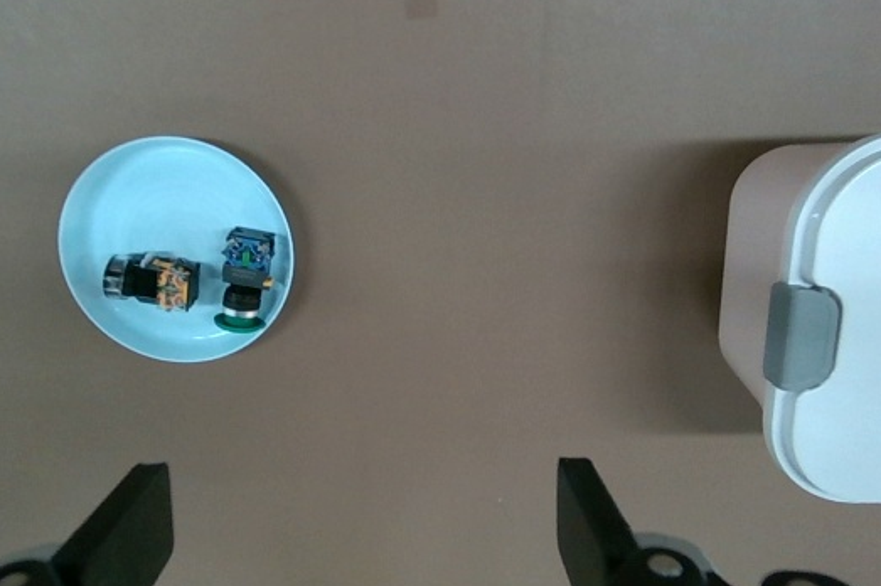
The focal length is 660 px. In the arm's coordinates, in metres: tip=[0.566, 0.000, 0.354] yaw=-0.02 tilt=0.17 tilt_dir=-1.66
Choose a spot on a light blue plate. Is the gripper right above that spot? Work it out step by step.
Light blue plate: pixel (162, 194)
Where the gripper would land: (401, 188)
Error right in the image: about -0.192 m
Error up in the image: about -0.002 m
Image right, in the arm's axes = (cos(yaw), sin(yaw)) = (cos(-0.02), sin(-0.02)) = (1.000, -0.020)
Image up, in the arm's axes = (-sin(yaw), cos(yaw)) = (0.020, 1.000)
Move = error right * image right + error up * image up = -0.192 * (1.000, -0.020) + (-0.002) * (0.020, 1.000) = (-0.192, 0.002) m
Target = tip + move = (0.566, 0.000) + (-0.192, 0.002) = (0.374, 0.002) m
Distance to move = sqrt((-0.192)^2 + 0.002^2) = 0.192 m
Lined up (within 0.02 m)? 0.192 >= 0.02, so no
